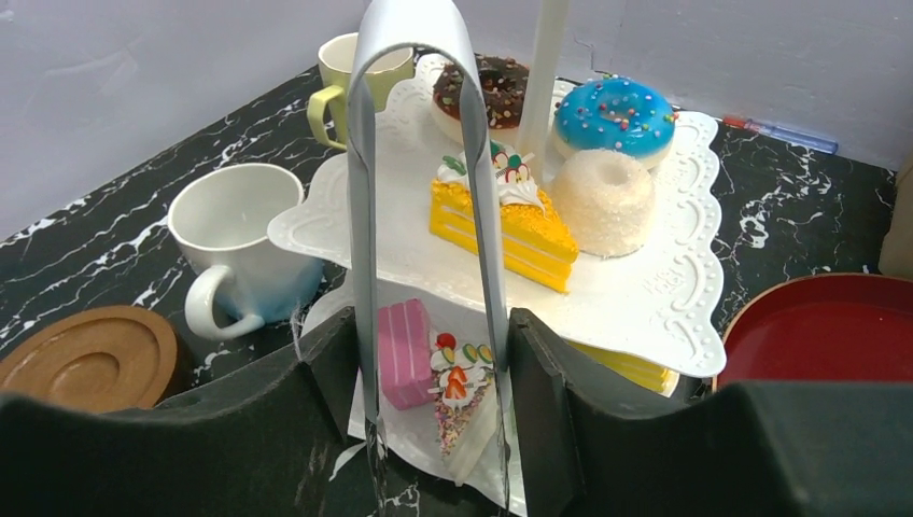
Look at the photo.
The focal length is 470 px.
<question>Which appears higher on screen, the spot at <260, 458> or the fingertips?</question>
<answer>The fingertips are higher in the photo.</answer>
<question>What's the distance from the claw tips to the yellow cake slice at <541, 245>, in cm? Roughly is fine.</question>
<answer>Close to 7 cm.</answer>
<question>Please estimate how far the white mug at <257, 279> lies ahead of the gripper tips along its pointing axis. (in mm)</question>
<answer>107 mm along the approach axis.</answer>
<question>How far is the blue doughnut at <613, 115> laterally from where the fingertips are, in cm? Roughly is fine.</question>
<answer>Something like 9 cm to the right.</answer>
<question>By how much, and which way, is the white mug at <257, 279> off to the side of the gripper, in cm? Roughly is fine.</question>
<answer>Should be 12 cm to the left.</answer>
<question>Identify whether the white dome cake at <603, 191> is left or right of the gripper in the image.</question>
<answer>I'd say right.</answer>
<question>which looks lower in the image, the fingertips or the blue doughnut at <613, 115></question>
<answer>In the image, the fingertips appear lower than the blue doughnut at <613, 115>.</answer>
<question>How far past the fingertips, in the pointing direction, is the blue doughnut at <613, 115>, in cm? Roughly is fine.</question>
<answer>About 14 cm, forward only.</answer>
